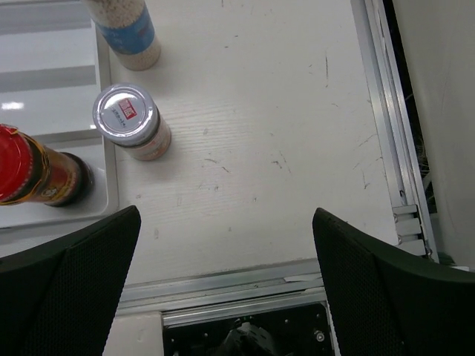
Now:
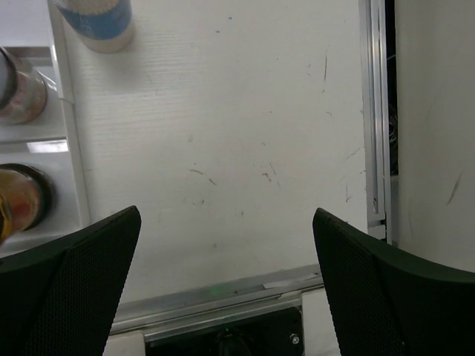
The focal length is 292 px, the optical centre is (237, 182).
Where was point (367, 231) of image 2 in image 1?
[395, 226]
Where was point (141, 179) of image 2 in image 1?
[163, 167]
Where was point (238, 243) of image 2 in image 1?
[253, 229]
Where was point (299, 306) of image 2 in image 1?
[324, 302]
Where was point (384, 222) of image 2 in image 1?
[417, 215]
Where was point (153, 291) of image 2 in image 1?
[171, 273]
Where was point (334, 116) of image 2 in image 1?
[340, 107]
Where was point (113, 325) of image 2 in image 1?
[135, 305]
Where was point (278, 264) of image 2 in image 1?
[296, 252]
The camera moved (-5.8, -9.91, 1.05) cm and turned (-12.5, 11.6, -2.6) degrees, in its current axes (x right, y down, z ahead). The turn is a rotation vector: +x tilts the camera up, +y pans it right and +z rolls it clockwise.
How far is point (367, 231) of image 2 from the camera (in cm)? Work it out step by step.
Match in image 1: (395, 226)
Lens distortion: small
Corrected for the turn = (395, 226) rotated by (12.5, -11.6, 2.6) degrees = (323, 166)
Parallax in y = 166 - 231 = -65 px
Pixels from centre = 166 - 182 = -16 px
Depth = (focal length * move down - pixels from centre * move ahead) / parallax = (292 * (-9.91) - (-16) * 1.05) / (-65) = (-2893.72 - (-16.8)) / (-65) = -2876.92 / (-65) = 44.3 cm
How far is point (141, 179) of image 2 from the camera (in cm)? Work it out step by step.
Match in image 1: (163, 167)
Lens distortion: small
Corrected for the turn = (163, 167) rotated by (12.5, -11.6, 2.6) degrees = (93, 92)
Parallax in y = 92 - 179 = -87 px
Pixels from centre = 92 - 182 = -90 px
Depth = (focal length * move down - pixels from centre * move ahead) / parallax = (292 * (-9.91) - (-90) * 1.05) / (-87) = (-2893.72 - (-94.5)) / (-87) = -2799.22 / (-87) = 32.2 cm
